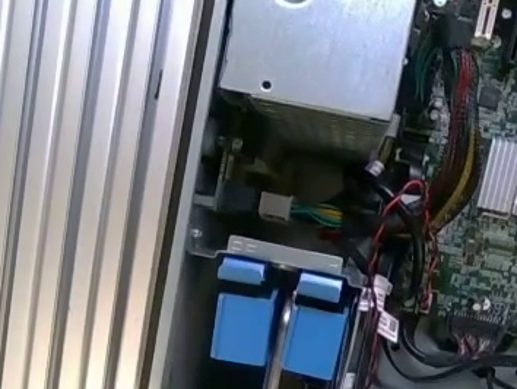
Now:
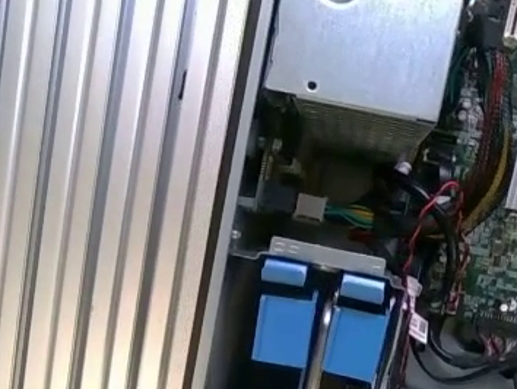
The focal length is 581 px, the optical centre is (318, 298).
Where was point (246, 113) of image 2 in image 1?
[200, 112]
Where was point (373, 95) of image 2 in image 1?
[327, 95]
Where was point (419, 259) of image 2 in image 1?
[390, 258]
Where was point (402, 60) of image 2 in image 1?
[355, 60]
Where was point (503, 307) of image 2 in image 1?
[476, 306]
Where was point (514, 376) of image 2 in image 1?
[487, 375]
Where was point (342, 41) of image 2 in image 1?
[296, 41]
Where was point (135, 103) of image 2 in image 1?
[110, 103]
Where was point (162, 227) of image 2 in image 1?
[138, 226]
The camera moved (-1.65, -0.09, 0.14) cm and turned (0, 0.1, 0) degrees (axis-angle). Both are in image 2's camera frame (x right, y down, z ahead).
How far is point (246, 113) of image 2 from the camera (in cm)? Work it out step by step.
Same point in image 1: (200, 112)
Lens distortion: small
Without the rotation = (200, 112) rotated by (0, -0.1, 0) degrees = (199, 112)
Disparity in x = 199 - 246 = -47 px
Pixels from centre = 199 - 318 = -119 px
Depth = (focal length × move right - pixels from centre × move ahead) / disparity = (581 × (-1.65) - (-119) × 0.14) / (-47) = (-958.65 - (-16.66)) / (-47) = -941.99 / (-47) = 20.0 cm
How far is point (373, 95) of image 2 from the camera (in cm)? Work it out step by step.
Same point in image 1: (327, 95)
Lens distortion: small
Without the rotation = (327, 95) rotated by (0, -0.1, 0) degrees = (326, 95)
Disparity in x = 326 - 373 = -47 px
Pixels from centre = 326 - 318 = 8 px
Depth = (focal length × move right - pixels from centre × move ahead) / disparity = (581 × (-1.65) - 8 × 0.14) / (-47) = (-958.65 - 1.12) / (-47) = -959.77 / (-47) = 20.4 cm
